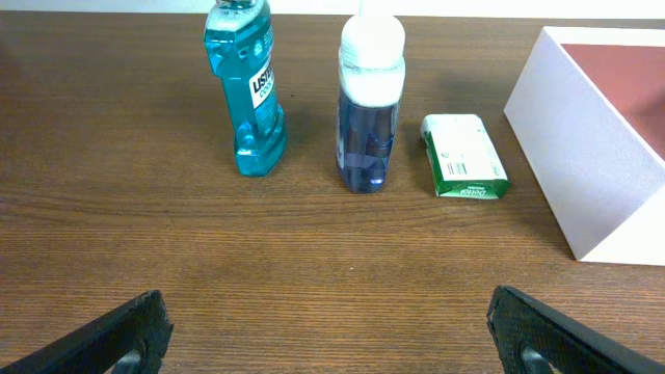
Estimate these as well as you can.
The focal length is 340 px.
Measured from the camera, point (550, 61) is 0.289 metres away.
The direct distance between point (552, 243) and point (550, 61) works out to 0.156 metres.
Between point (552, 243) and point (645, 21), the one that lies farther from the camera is point (645, 21).
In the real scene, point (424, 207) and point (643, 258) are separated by 0.153 metres, point to point.
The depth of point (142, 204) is 0.280 metres.
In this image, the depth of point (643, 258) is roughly 0.235 metres.
